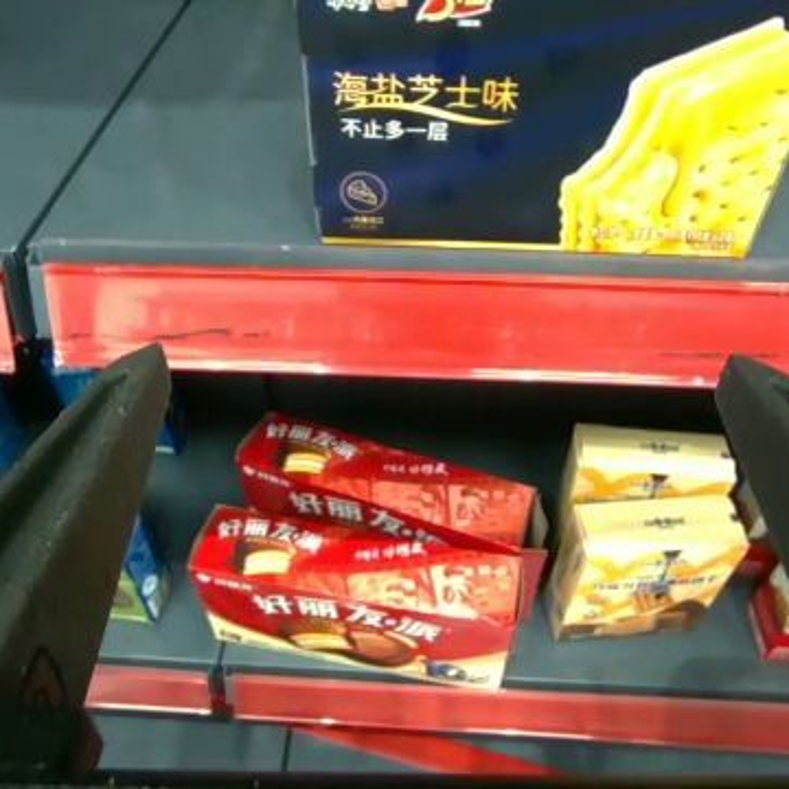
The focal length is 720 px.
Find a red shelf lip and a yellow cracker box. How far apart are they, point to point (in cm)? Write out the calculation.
Red shelf lip: pixel (325, 321), depth ≈ 27.6 cm
Yellow cracker box: pixel (652, 551), depth ≈ 50.4 cm
Difference across the image ≈ 25.0 cm
Depth difference = 50.4 - 27.6 = 22.8 cm
Straight-line distance = √(difference across the image² + depth difference²) = √(25.0² + 22.8²) = 33.8 cm
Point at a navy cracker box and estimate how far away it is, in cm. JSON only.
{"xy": [535, 123], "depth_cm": 23.2}
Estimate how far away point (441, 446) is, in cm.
69.8
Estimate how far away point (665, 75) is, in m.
0.220
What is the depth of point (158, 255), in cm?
27.7
